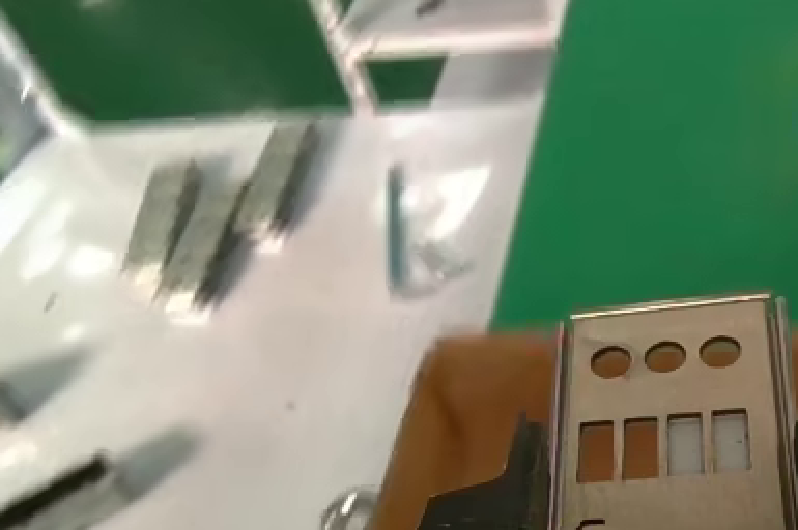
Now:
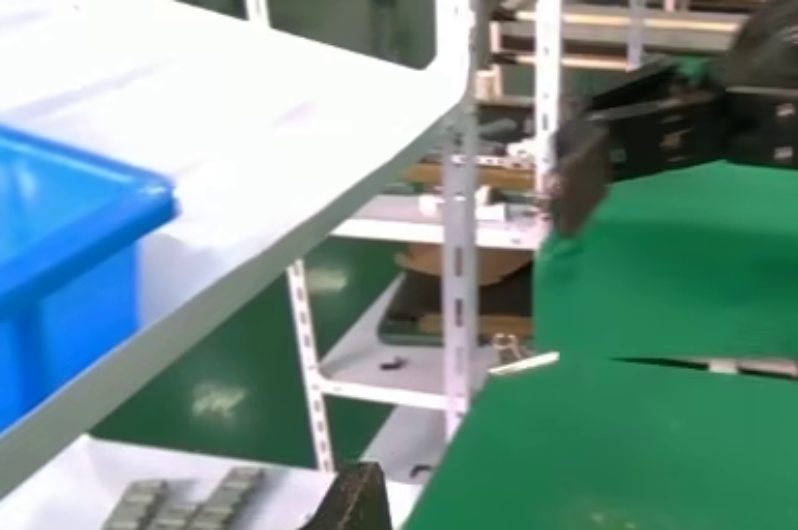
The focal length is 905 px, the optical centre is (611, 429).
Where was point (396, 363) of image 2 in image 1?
[433, 3]
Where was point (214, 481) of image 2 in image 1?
[255, 151]
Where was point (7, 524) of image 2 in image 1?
[16, 254]
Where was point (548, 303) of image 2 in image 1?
out of view
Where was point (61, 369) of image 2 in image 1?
out of view
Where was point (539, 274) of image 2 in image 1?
out of view
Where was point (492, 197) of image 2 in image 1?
out of view
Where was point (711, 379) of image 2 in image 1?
out of view
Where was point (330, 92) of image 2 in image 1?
out of view
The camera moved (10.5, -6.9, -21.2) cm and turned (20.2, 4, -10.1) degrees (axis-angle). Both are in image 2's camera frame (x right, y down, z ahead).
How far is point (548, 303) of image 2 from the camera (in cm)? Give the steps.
Same point in image 1: out of view, so can't triangulate
Estimated depth ≈ 140.3 cm
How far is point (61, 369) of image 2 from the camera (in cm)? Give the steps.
Same point in image 1: out of view, so can't triangulate
Estimated depth ≈ 32.5 cm
